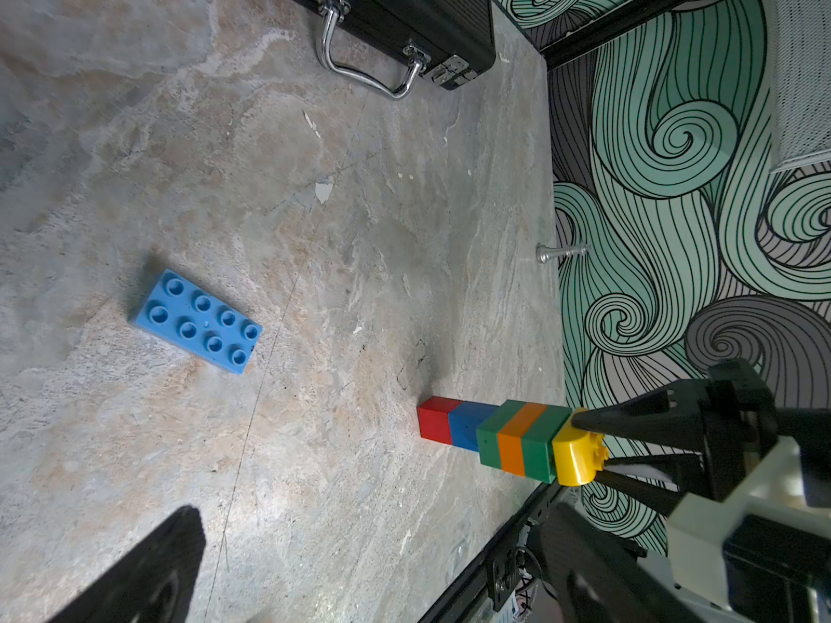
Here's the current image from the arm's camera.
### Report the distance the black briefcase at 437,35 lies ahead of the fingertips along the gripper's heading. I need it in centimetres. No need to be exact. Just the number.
33

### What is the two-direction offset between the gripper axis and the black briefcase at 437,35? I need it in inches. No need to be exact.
right 2; up 6

